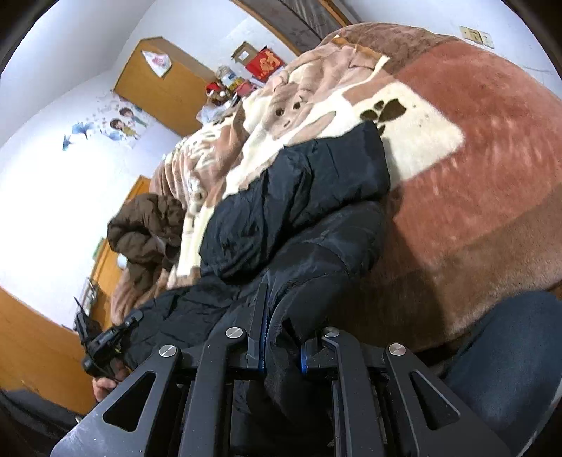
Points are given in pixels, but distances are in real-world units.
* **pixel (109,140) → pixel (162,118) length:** 2.8 feet.
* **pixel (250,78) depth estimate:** 7.4 feet.
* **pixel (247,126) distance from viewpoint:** 2.6 feet.
